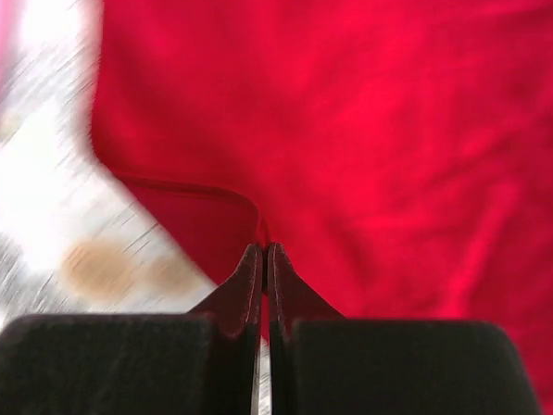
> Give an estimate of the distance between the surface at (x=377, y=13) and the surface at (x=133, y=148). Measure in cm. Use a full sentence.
Measured in 3D, the distance from the surface at (x=377, y=13) to the surface at (x=133, y=148) is 13.7 cm.
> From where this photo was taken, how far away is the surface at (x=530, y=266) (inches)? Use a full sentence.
The surface at (x=530, y=266) has a depth from the camera of 9.0 in.
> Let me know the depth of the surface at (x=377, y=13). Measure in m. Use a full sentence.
The surface at (x=377, y=13) is at a depth of 0.174 m.
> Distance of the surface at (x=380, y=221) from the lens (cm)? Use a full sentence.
The range from the camera to the surface at (x=380, y=221) is 21.0 cm.
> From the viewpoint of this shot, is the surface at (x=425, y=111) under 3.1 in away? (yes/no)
no
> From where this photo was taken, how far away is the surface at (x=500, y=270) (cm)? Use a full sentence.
The depth of the surface at (x=500, y=270) is 22.7 cm.
